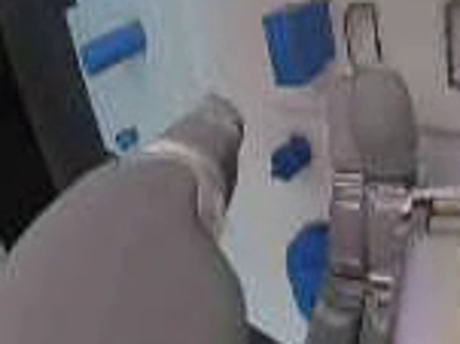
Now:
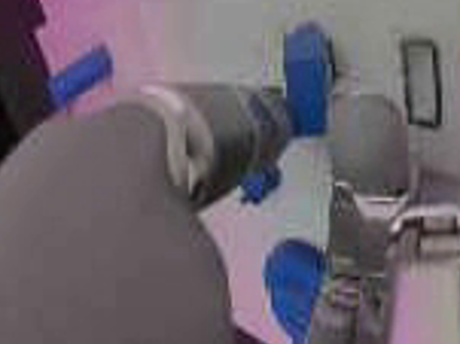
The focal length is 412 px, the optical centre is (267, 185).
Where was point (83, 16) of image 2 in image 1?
out of view
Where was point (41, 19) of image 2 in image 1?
[71, 0]
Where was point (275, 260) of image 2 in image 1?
[300, 242]
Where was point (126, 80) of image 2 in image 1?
[157, 56]
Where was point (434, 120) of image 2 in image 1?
out of view
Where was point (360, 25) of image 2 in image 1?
out of view
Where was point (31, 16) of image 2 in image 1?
out of view
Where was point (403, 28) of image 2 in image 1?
out of view
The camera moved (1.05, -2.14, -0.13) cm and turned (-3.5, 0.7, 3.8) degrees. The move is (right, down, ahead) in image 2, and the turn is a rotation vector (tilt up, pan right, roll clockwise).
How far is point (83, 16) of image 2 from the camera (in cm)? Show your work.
In image 1: out of view, so can't triangulate
Depth ≈ 23.9 cm
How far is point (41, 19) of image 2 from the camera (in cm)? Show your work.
In image 1: (71, 0)
Lens distortion: too large to triangulate
Depth ≈ 30.1 cm
